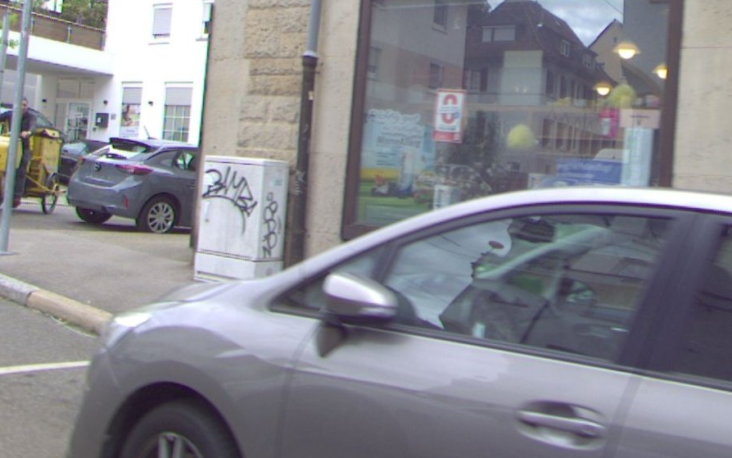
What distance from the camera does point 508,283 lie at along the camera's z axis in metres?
3.91

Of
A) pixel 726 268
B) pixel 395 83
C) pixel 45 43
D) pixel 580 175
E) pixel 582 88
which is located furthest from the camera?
pixel 45 43

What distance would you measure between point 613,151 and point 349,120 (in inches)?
92.8

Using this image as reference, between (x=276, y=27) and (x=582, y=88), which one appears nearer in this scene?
(x=276, y=27)

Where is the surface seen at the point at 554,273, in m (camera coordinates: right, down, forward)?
(0.89, 0.20, 3.75)

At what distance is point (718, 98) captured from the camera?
514 centimetres

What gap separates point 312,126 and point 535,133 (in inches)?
80.2

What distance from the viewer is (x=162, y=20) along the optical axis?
30.5 metres

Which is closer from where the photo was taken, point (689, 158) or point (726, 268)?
point (726, 268)

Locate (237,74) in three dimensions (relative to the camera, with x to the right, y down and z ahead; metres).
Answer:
(-1.24, -1.48, 8.23)

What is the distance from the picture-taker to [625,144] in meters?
6.34

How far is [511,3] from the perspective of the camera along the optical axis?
249 inches

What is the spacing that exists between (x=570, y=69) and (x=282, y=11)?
4.96m

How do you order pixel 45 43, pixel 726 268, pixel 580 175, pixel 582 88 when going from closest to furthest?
pixel 726 268
pixel 580 175
pixel 582 88
pixel 45 43

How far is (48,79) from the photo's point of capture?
34694mm

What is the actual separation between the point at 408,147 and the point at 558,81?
15.7 ft

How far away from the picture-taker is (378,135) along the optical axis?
732 cm

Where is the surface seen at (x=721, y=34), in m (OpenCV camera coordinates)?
(2.41, -1.27, 5.13)

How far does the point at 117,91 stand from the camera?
3177cm

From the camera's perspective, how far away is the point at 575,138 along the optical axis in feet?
21.7

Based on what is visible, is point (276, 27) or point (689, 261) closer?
point (689, 261)

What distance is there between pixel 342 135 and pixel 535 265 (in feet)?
12.5

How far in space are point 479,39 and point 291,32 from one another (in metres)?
5.11
